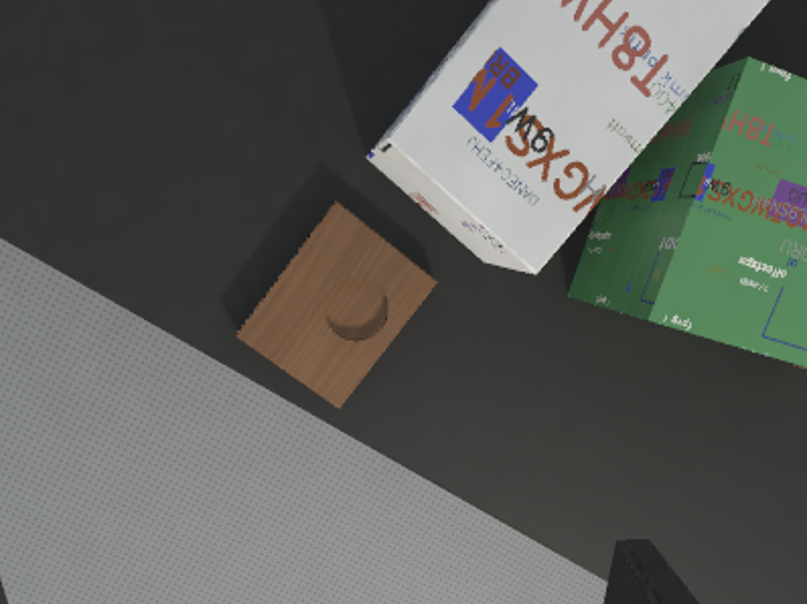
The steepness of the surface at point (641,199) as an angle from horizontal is 90°.
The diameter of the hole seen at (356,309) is 1.0 inches.
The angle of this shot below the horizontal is 78°.
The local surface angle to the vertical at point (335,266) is 89°.
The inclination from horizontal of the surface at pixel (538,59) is 0°.
